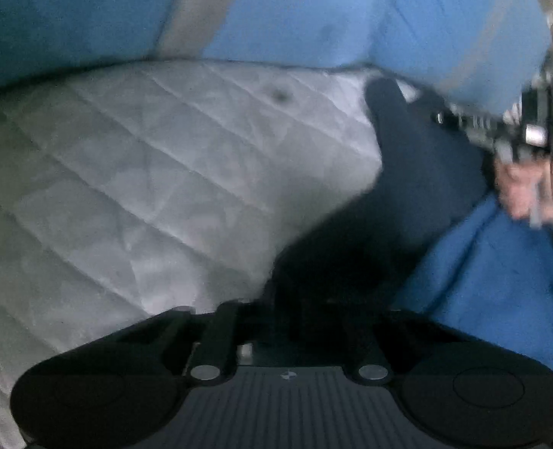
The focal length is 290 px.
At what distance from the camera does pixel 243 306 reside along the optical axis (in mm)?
103

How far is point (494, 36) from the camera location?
275 millimetres

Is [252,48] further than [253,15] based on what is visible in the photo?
Yes

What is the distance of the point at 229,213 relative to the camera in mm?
164

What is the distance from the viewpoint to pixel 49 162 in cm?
12.7

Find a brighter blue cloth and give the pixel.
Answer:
(497, 274)

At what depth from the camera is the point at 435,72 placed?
1.058 feet

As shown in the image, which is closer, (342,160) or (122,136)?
(122,136)

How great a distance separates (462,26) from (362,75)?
0.182 metres

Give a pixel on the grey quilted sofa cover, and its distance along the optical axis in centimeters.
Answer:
(134, 168), 15.1 centimeters

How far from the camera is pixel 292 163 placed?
196mm

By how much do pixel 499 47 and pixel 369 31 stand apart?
29.7 centimetres

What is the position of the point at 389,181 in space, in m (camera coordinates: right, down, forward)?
(0.094, -0.036, 0.222)

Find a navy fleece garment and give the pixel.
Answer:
(413, 183)

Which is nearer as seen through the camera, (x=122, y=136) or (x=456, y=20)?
(x=122, y=136)

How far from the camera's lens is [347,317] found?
0.090 meters

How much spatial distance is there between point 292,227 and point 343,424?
0.136 meters

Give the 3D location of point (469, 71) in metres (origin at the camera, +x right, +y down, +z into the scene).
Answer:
(0.314, -0.253, 0.334)

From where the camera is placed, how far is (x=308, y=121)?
220mm

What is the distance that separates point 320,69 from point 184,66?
137mm
